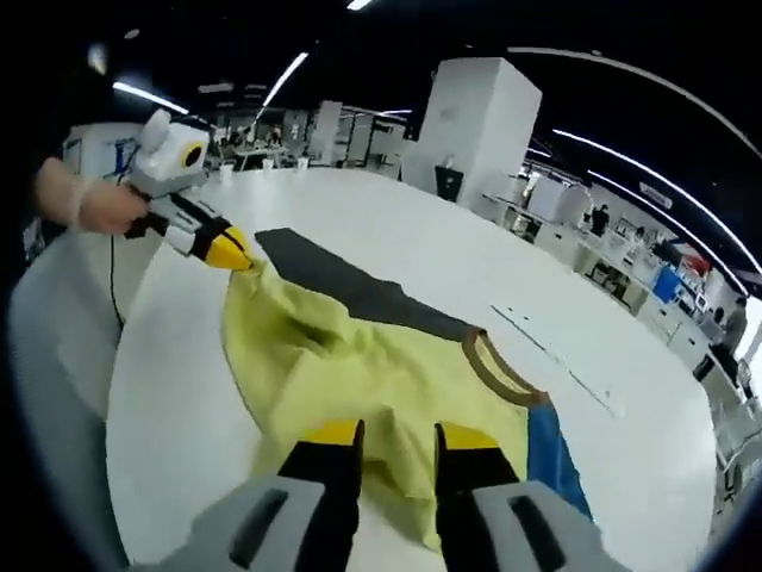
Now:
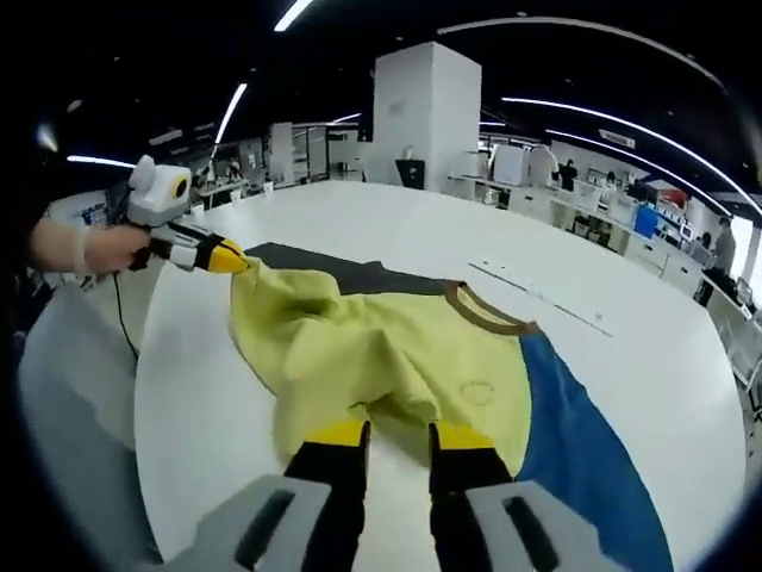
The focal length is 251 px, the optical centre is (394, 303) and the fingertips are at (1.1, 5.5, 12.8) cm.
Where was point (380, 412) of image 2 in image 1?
[371, 474]
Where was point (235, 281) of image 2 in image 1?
[234, 279]
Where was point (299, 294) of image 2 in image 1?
[302, 317]
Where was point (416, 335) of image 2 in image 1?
[421, 386]
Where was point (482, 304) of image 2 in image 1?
[499, 361]
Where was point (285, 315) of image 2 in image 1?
[286, 330]
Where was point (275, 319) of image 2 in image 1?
[274, 334]
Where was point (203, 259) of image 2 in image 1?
[201, 246]
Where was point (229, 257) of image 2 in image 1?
[231, 252]
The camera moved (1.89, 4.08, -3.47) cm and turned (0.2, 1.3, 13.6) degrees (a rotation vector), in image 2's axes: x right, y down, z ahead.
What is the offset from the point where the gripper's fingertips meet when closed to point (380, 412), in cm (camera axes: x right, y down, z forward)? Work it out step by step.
In image 1: (371, 474)
Lens distortion: too large to triangulate
Depth ≈ 19.6 cm
Right of the camera ≈ -1.2 cm
Down from the camera ≈ 9.1 cm
Offset = (right, down, depth) − fingertips = (-1.2, 9.1, 19.6) − (1.1, 5.5, 12.8) = (-2.3, 3.6, 6.8) cm
Would the fingertips close on that exact spot? no
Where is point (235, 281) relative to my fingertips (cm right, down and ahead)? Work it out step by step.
In image 1: (234, 279)
Lens distortion: too large to triangulate
Depth ≈ 25.2 cm
Right of the camera ≈ -18.8 cm
Down from the camera ≈ -2.5 cm
Offset = (right, down, depth) − fingertips = (-18.8, -2.5, 25.2) − (1.1, 5.5, 12.8) = (-19.9, -8.0, 12.4) cm
Would the fingertips close on that exact spot? no
